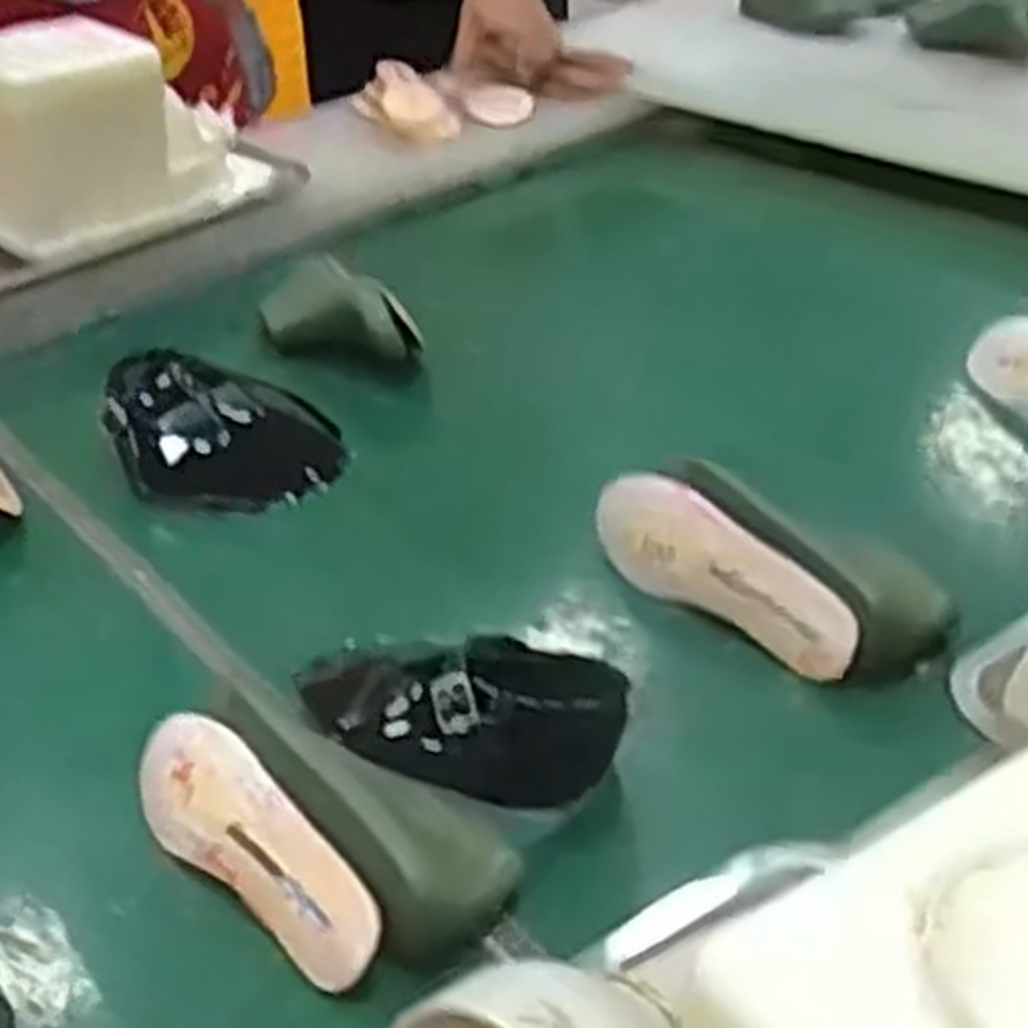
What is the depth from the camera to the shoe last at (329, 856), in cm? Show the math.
Edges: (161, 721), (461, 947)
Actual span parallel to the image plane ~ 17.7 cm
Span in pixels = sqrt((461 - 161)**2 + (947 - 721)**2) = 376 px
Focal length ~ 1400 px
Distance = focal length * actual span / span in pixels = 1400 * 17.7 / 376 = 65.9 cm
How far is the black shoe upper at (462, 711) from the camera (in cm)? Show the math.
Edges: (295, 675), (614, 757)
Actual span parallel to the image plane ~ 15.7 cm
Span in pixels = sqrt((614 - 295)**2 + (757 - 675)**2) = 329 px
Distance = focal length * actual span / span in pixels = 1400 * 15.7 / 329 = 66.8 cm
